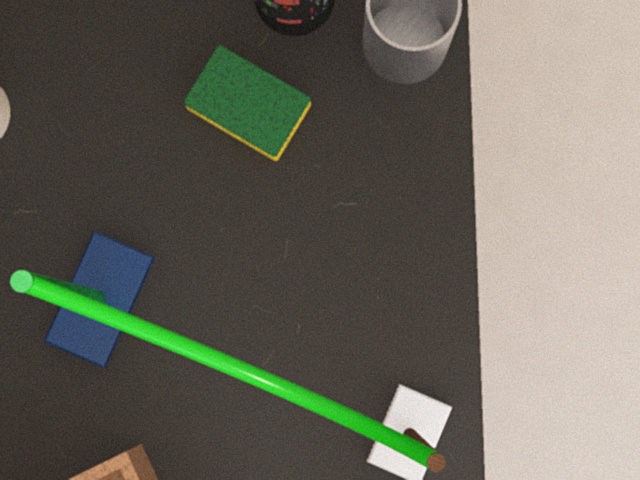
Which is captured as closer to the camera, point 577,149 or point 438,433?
point 438,433

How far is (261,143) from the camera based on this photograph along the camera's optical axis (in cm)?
100.1

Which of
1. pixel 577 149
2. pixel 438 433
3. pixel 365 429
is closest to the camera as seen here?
pixel 365 429

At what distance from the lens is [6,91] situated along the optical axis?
1.03 meters

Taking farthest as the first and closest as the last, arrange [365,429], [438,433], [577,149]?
[577,149] > [438,433] > [365,429]

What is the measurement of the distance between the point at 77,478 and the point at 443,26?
1.693 feet

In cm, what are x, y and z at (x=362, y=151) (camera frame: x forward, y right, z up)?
(102.5, 3.9, 8.2)

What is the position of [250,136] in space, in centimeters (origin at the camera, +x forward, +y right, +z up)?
(100.2, -6.3, 9.3)

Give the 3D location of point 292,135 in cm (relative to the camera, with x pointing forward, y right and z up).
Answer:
(102.4, -2.5, 9.6)

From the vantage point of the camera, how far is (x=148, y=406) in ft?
3.29

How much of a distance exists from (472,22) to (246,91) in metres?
1.06

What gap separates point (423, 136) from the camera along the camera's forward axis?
1.03 meters

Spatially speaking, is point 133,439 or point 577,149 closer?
point 133,439

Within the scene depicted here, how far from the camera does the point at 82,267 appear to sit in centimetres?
100.2

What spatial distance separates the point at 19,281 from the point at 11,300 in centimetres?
27.5

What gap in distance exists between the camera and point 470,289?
1.01 metres

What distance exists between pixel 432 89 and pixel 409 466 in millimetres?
345

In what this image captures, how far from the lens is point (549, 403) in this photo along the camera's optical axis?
6.261 feet

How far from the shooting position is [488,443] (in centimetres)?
190.3

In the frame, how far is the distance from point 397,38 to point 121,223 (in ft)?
1.01

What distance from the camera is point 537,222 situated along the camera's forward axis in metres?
1.94

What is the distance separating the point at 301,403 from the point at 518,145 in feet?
4.00

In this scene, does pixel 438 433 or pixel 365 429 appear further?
pixel 438 433
